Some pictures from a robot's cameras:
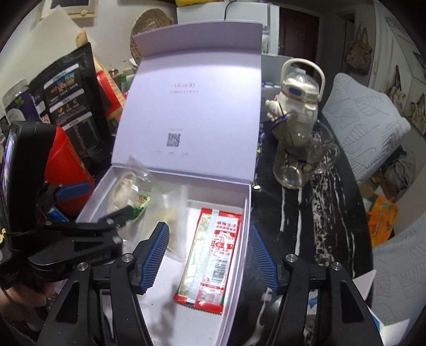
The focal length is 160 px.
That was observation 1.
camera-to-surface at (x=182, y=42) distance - 0.206 m
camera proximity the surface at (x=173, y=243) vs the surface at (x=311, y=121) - The surface at (x=173, y=243)
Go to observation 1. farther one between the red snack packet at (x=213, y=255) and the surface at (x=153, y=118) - The surface at (x=153, y=118)
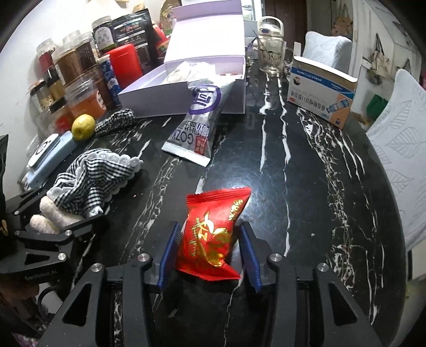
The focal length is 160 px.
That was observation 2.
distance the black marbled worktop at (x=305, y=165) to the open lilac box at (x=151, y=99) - 0.248 m
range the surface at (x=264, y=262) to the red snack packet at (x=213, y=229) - 0.038 m
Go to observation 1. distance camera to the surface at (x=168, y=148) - 0.217 m
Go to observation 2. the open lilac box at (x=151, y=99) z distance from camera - 0.237 m
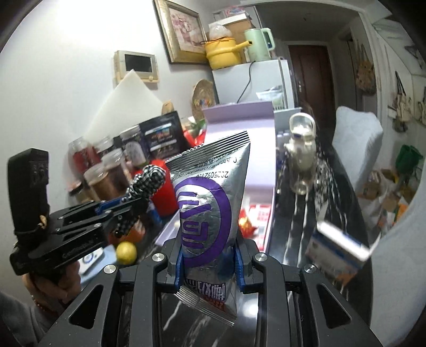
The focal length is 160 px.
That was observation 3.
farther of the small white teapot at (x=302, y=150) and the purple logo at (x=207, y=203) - The small white teapot
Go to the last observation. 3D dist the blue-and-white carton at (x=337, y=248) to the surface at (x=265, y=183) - 0.245 m
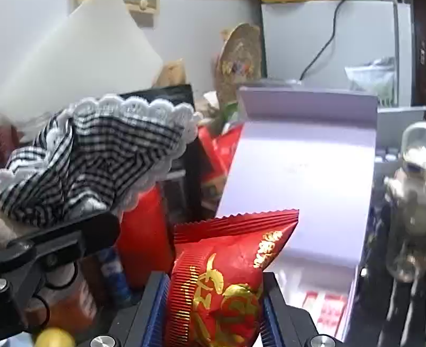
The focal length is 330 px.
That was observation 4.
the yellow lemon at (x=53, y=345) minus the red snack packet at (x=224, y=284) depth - 0.216 m
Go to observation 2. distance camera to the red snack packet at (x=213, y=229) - 0.098 m
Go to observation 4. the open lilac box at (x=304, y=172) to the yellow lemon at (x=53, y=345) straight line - 0.415 m
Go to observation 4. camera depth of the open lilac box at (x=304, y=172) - 0.474 m
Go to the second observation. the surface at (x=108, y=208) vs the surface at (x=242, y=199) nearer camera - The surface at (x=242, y=199)
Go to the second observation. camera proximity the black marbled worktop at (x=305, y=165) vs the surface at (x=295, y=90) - The black marbled worktop at (x=305, y=165)
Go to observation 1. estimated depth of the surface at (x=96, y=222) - 0.116 m
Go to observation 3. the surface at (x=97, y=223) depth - 0.116 m
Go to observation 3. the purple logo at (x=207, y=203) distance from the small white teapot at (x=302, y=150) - 0.488 m
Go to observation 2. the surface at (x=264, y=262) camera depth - 0.073 m
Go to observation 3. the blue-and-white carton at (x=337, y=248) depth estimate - 0.186 m
